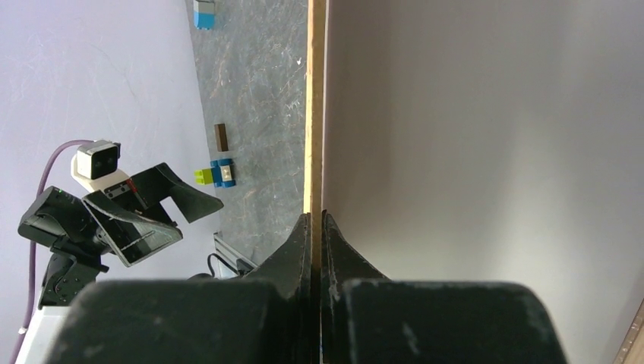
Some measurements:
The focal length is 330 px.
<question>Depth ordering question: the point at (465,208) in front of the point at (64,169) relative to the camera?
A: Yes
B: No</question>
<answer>A</answer>
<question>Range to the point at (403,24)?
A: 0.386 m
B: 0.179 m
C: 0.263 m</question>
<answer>C</answer>
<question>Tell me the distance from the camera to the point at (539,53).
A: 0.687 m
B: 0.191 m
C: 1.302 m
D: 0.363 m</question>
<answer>B</answer>
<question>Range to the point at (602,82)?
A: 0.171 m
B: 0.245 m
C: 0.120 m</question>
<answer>A</answer>
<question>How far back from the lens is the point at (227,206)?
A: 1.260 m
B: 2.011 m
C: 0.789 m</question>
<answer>C</answer>
